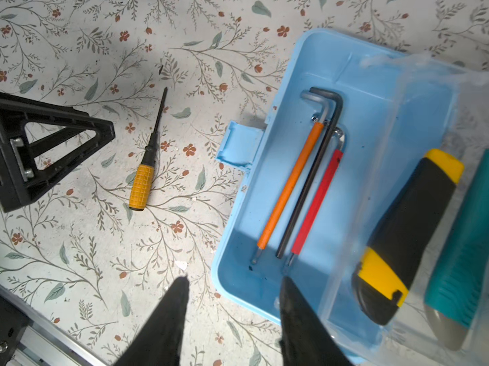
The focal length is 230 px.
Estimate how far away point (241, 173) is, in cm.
29.5
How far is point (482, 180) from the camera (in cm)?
18.6
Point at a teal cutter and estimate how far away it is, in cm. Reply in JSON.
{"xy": [471, 230], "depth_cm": 17.9}
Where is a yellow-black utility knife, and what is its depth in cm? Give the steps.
Location: (407, 233)
Endpoints: (365, 314), (442, 151)
Size in pixels = √((442 - 365)² + (314 - 151)²) = 180 px
Real size ≈ 14.1 cm
Distance = focal length × real size / size in pixels = 230 × 14.1 / 180 = 18.0 cm
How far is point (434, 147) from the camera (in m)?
0.198
